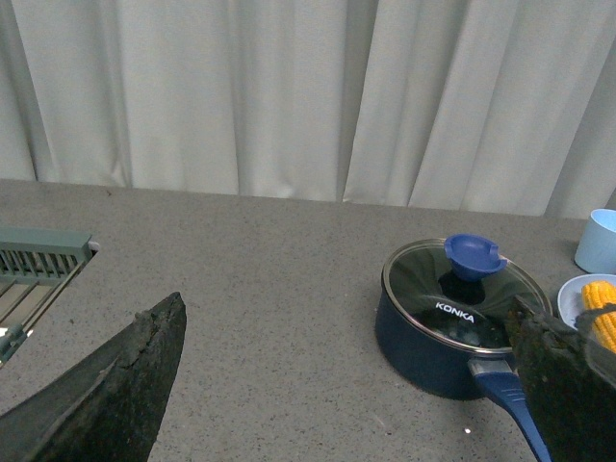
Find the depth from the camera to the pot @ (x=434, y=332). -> The pot @ (x=434, y=332) sits about 35.2 centimeters away.
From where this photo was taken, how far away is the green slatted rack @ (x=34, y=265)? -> 59.8 centimeters, roughly.
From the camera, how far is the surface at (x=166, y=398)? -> 8.9 centimeters, roughly.
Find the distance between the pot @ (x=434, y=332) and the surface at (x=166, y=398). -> It's about 30.7 centimeters.
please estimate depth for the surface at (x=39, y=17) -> I'd say 56.7 centimeters.
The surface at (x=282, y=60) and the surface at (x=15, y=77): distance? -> Best guess: 45.2 centimeters.
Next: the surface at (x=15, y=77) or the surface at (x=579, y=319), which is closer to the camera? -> That would be the surface at (x=579, y=319).
